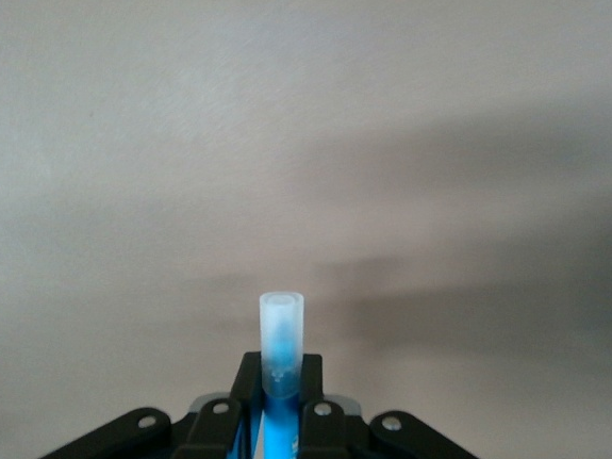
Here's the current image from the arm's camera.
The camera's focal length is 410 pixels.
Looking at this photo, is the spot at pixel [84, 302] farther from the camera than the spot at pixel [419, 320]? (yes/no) yes
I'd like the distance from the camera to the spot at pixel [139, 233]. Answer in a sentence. The image puts the spot at pixel [139, 233] at a depth of 0.222 m.
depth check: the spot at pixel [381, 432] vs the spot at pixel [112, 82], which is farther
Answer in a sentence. Between the spot at pixel [381, 432] and the spot at pixel [112, 82], the object deeper in the scene is the spot at pixel [112, 82].
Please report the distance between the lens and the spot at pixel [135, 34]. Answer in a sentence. From the lens, the spot at pixel [135, 34] is about 0.195 m away.
